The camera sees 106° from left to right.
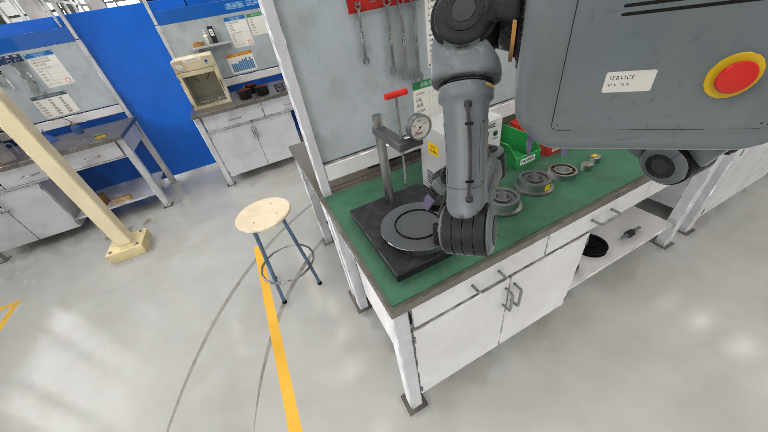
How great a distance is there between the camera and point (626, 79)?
355 millimetres

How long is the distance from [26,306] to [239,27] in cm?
328.6

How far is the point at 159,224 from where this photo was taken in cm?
303.6

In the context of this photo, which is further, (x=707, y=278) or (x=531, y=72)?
(x=707, y=278)

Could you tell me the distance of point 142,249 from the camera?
2.650 meters

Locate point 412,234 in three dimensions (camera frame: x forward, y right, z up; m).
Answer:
(1.007, 0.098, -0.064)

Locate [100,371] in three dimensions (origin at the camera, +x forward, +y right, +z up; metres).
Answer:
(1.790, -1.739, -0.954)

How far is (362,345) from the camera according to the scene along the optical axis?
1680mm

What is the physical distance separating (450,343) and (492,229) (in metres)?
0.880

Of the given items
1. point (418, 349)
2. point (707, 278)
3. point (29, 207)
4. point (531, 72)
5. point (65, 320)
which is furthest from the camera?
point (29, 207)

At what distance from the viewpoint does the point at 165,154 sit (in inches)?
145.04

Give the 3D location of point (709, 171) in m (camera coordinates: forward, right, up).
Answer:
(1.572, 1.753, 0.240)

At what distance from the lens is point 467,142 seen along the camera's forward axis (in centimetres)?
47.0

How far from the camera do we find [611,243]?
5.774ft

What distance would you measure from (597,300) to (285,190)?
2.883 meters

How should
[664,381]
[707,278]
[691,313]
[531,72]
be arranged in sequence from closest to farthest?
[531,72] → [664,381] → [691,313] → [707,278]

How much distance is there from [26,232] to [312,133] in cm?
364.3

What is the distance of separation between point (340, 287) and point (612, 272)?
5.735 ft

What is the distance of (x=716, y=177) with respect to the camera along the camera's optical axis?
68.06 inches

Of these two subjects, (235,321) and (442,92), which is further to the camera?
(235,321)

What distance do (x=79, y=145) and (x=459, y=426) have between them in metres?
3.803

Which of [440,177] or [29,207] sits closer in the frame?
[440,177]

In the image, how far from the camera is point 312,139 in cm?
122.1
